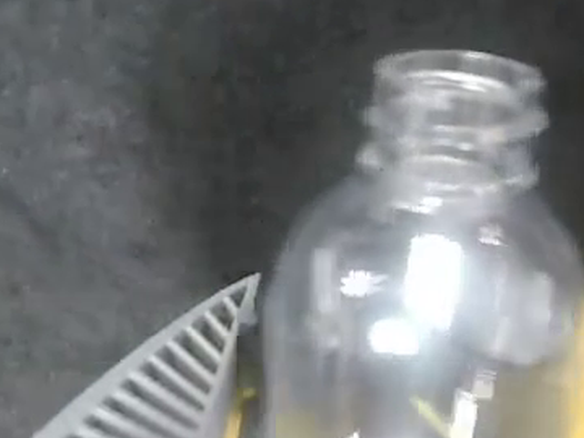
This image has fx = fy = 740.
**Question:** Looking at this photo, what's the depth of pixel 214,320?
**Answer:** approx. 113 mm

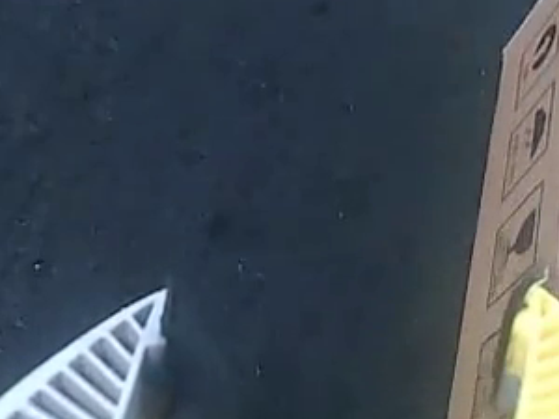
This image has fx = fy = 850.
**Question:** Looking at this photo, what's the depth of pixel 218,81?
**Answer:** approx. 227 mm

